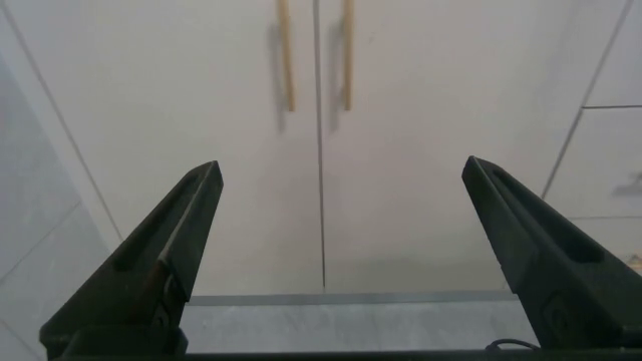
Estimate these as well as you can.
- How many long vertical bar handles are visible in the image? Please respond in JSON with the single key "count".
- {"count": 2}
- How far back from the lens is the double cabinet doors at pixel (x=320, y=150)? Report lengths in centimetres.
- 53.9 centimeters.
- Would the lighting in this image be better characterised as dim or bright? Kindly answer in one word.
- Dim
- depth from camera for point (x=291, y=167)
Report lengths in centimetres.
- 55.3 centimeters.
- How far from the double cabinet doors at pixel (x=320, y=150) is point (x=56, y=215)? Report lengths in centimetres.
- 45.7 centimeters.
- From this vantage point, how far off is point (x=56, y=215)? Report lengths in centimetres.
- 53.1 centimeters.
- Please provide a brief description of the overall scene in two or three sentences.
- The image shows the front of a pale cabinet with a pair of doors, each fitted with a slim, gold-toned vertical handle. Two dark gripper fingers extend into view from the lower left and lower right. A light grey tiled surface is visible beside the cabinet, and part of another pale cabinet front appears at the right edge.
